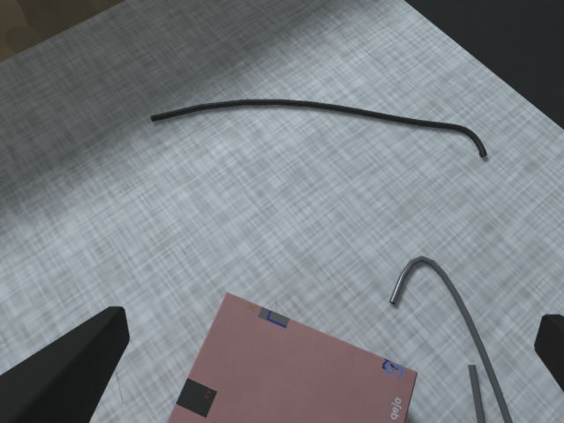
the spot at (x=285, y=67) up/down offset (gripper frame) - Up 5.3 cm.
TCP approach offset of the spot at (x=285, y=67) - 25.6 cm.
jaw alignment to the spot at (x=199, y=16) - Left 9.3 cm, then up 9.3 cm.
